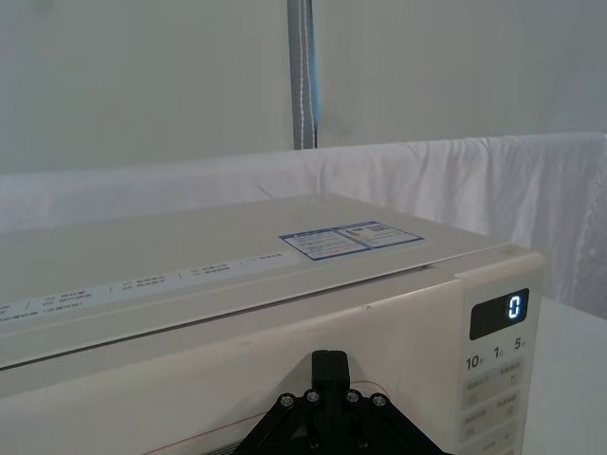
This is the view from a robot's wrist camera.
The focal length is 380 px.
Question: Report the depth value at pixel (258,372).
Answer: Approximately 16.5 cm.

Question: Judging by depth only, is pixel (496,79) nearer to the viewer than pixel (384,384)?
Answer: Nope.

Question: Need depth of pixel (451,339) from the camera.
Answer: Approximately 21.9 cm.

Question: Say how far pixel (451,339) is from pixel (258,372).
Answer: Approximately 11.9 cm.

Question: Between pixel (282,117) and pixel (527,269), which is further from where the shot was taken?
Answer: Pixel (282,117).

